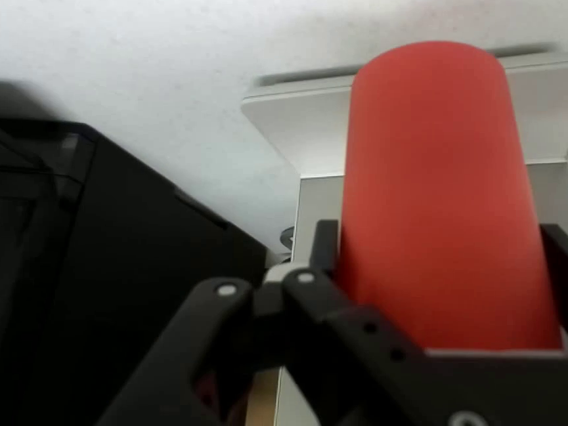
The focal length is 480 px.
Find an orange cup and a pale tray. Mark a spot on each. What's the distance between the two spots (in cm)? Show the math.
Orange cup: pixel (433, 170), depth: about 15.1 cm
Pale tray: pixel (552, 110), depth: about 25.3 cm
Offset across the image: about 8.8 cm
Depth offset = 25.3 - 15.1 = 10.2 cm
Straight-line distance = sqrt(offset across the image^2 + depth offset^2) = sqrt(8.8^2 + 10.2^2) = 13.5 cm
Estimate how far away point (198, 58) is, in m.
0.269
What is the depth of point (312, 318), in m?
0.103
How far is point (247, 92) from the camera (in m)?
0.268
